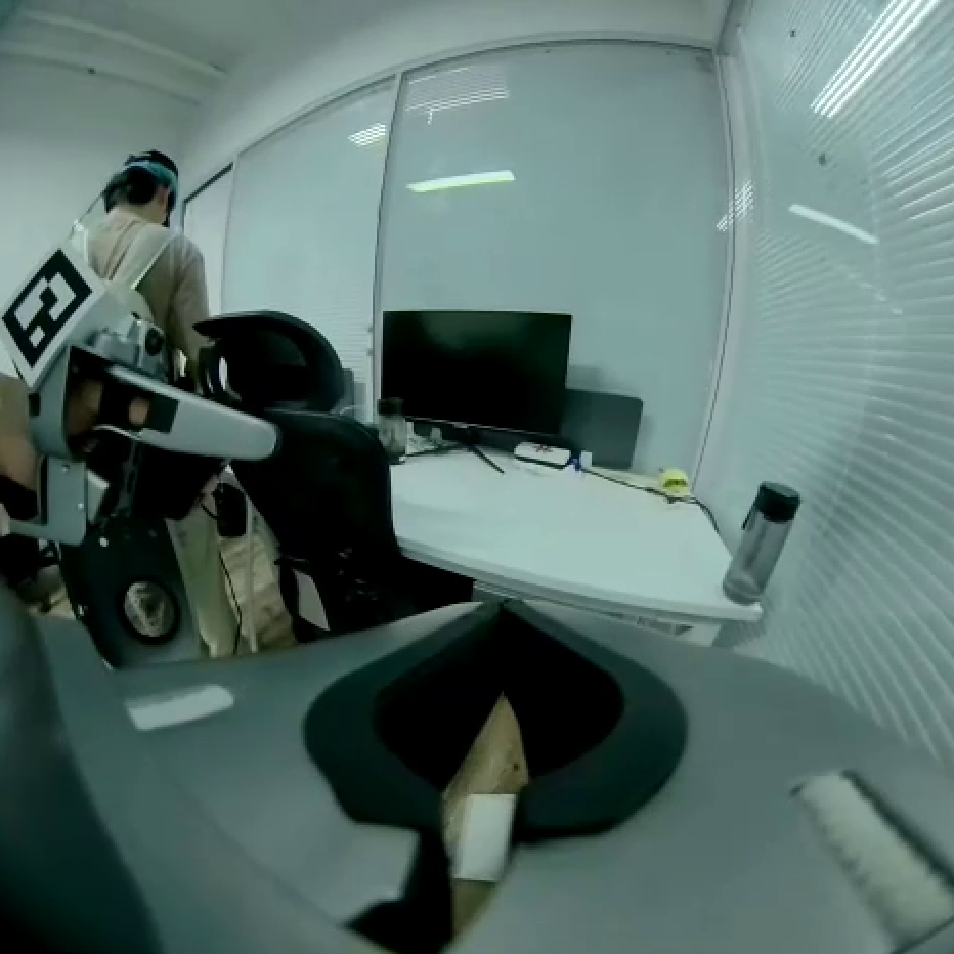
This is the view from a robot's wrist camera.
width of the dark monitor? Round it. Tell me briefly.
33 centimetres wide.
